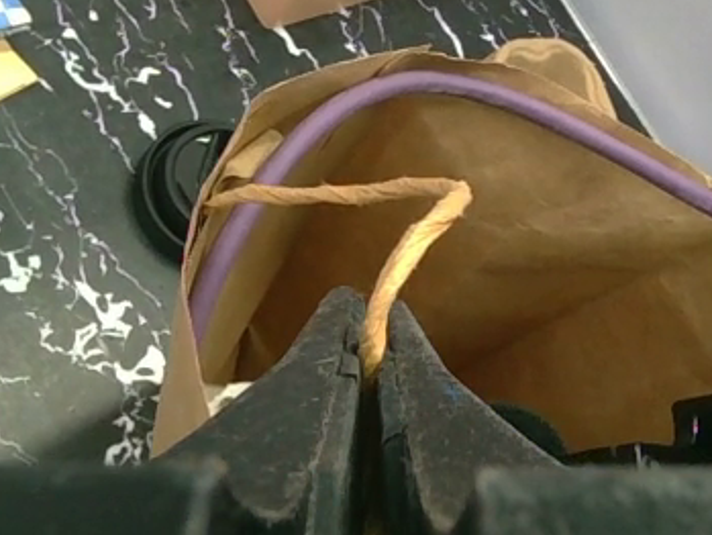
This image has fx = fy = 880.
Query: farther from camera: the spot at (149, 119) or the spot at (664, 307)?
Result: the spot at (149, 119)
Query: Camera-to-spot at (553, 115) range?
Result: roughly 262 millimetres
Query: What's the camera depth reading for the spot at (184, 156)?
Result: roughly 503 millimetres
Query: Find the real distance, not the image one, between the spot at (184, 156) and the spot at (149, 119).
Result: roughly 46 millimetres
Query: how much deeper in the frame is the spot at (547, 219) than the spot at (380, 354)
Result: roughly 172 millimetres
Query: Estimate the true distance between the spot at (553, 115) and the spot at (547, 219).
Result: roughly 41 millimetres
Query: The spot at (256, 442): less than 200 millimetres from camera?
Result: yes
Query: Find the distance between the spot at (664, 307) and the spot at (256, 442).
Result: roughly 236 millimetres
